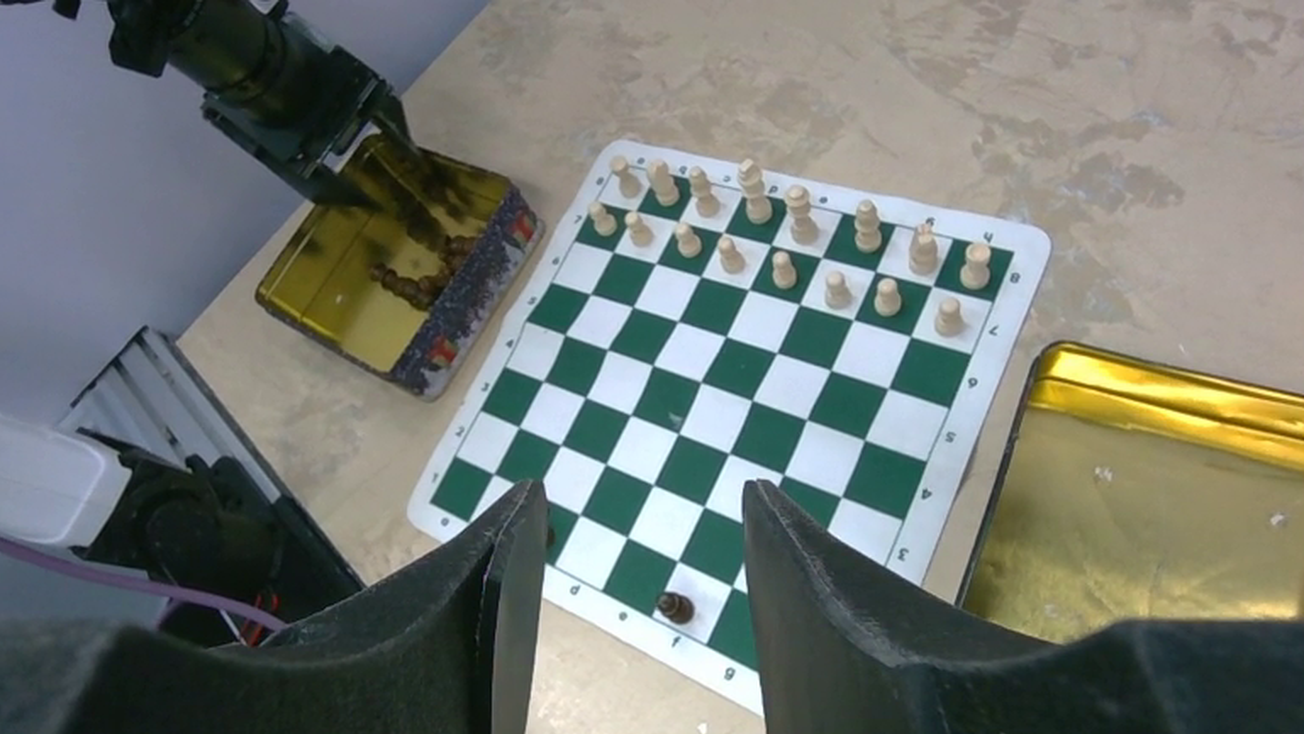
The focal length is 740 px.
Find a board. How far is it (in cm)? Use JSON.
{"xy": [680, 380], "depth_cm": 49.0}
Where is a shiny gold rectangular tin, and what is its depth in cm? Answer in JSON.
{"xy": [1174, 504], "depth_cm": 37.7}
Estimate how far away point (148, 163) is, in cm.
60.8
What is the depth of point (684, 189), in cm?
54.7
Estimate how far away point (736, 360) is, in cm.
48.4
